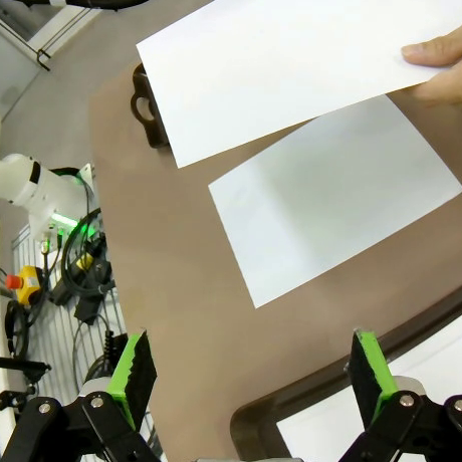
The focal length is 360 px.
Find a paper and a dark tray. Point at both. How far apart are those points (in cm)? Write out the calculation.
Paper: at (356, 175), depth ≈ 44.7 cm
Dark tray: at (255, 434), depth ≈ 37.3 cm
Gap in the image plane ≈ 33.2 cm
Depth gap = 44.7 − 37.3 = 7.4 cm
Distance = √(gap in the image plane² + depth gap²) = √(33.2² + 7.4²) = 34.0 cm
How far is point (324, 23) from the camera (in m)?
0.25
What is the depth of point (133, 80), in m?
0.70
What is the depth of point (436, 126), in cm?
42.1
